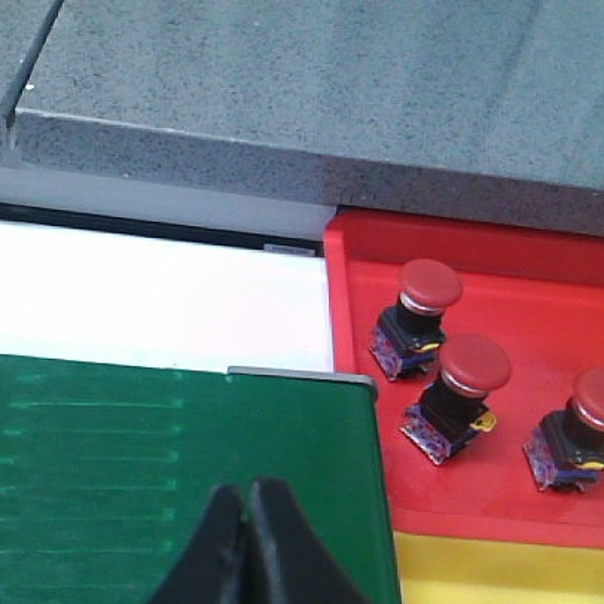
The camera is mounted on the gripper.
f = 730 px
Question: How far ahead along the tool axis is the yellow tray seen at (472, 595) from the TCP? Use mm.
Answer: About 213 mm, forward only.

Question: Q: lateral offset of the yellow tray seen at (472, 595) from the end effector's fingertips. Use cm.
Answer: It's 11.3 cm right.

